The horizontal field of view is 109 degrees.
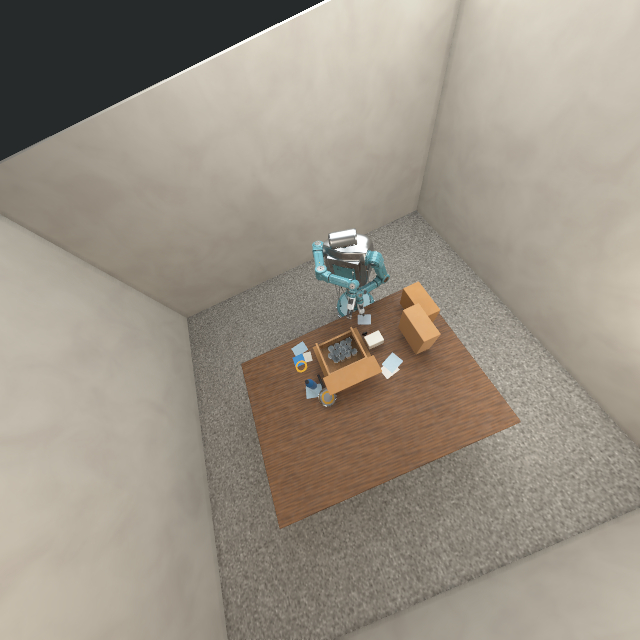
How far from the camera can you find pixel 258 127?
1904 mm

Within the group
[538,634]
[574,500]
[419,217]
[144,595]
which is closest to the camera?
[538,634]

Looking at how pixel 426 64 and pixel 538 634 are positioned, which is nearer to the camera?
pixel 538 634

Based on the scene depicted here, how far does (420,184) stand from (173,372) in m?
4.01

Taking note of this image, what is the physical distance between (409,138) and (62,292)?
3.67 meters

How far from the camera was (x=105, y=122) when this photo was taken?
1.57 m

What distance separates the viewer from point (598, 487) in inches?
73.88

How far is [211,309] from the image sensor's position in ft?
11.44

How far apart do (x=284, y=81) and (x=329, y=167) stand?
2.617ft

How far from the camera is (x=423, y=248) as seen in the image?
314.2 centimetres

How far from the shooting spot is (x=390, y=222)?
344.5cm

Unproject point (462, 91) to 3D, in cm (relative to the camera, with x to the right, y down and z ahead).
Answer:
(126.6, -202.9, 200.8)

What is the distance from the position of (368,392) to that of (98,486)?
80.82 inches

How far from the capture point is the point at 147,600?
1572mm

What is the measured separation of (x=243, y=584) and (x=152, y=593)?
84.7cm

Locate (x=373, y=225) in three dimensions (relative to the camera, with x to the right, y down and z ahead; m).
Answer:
(0.797, -1.408, 3.369)

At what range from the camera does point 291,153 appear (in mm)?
2160

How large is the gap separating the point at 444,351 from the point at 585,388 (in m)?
1.57

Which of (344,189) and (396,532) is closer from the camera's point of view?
(396,532)

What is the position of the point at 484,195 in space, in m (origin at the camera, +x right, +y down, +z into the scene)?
(1.637, -1.239, 2.251)

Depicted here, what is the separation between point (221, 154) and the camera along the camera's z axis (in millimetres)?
1963

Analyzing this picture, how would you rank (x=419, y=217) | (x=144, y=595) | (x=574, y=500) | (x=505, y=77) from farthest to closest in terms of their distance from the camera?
(x=419, y=217) > (x=574, y=500) > (x=505, y=77) > (x=144, y=595)
